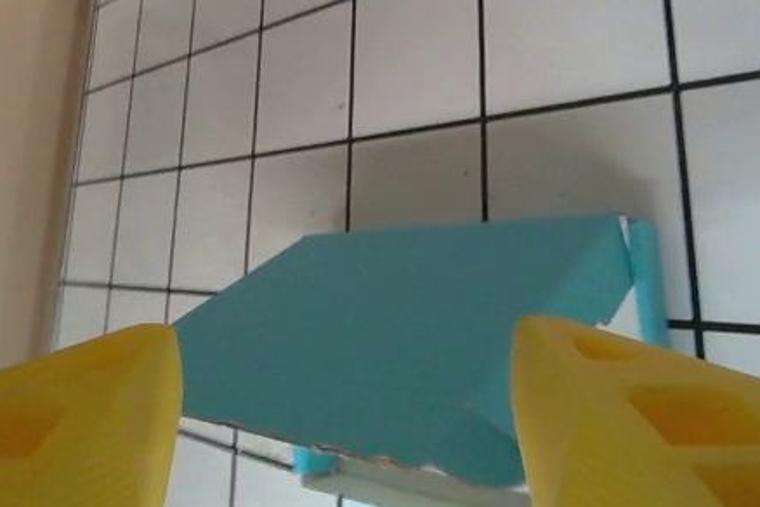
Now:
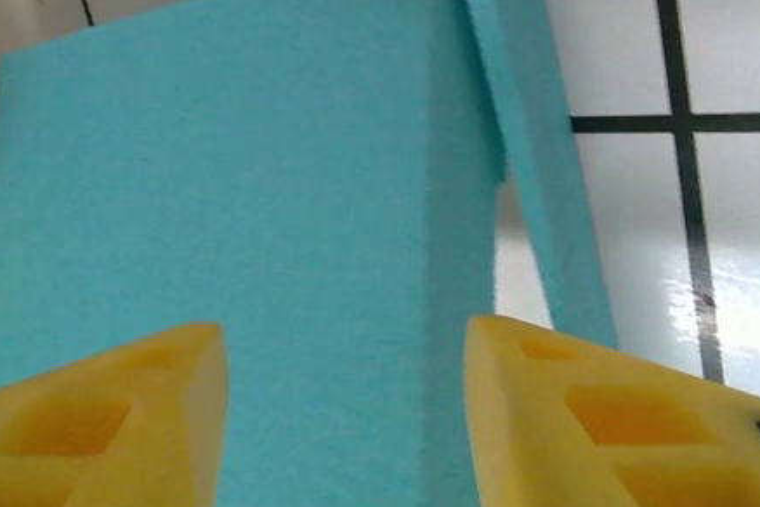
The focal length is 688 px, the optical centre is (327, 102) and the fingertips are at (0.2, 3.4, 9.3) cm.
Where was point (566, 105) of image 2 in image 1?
[665, 312]
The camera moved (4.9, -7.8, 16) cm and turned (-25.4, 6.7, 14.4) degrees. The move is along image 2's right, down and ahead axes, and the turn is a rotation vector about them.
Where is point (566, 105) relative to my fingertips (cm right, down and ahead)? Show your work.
In image 1: (665, 312)
Lens distortion: small
Corrected for the turn = (665, 312) rotated by (25.4, -6.7, -14.4) degrees = (569, -75)
Disparity in y = -75 − 105 = -180 px
Pixels from centre = -75 − 102 = -177 px
Depth = (focal length × move down − pixels from centre × move ahead) / disparity = (688 × (-7.8) − (-177) × 16) / (-180) = (-5366.4 − (-2832)) / (-180) = -2534.4 / (-180) = 14.1 cm
Right of the camera = (x − centre x) × depth / focal length = (566 − 327) × 14.1 / 688 = 4.9 cm
Down from the camera = (y − centre y) × depth / focal length = (105 − 102) × 14.1 / 688 = 0.1 cm
From the fingertips = (right, down, depth) − fingertips = (4.9, 0.1, 14.1) − (0.2, 3.4, 9.3) = (4.7, -3.3, 4.8) cm
Would closing now pinch that exact spot? no
